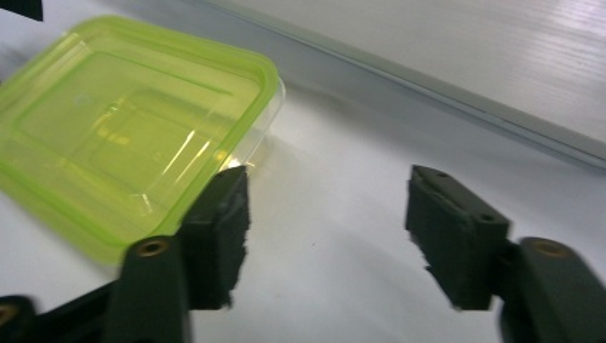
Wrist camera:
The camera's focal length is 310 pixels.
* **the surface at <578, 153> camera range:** 147 millimetres
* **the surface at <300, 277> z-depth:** 143 millimetres
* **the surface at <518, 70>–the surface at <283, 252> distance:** 155 millimetres
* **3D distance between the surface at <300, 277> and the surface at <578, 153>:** 144 millimetres
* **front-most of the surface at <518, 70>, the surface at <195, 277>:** The surface at <195, 277>
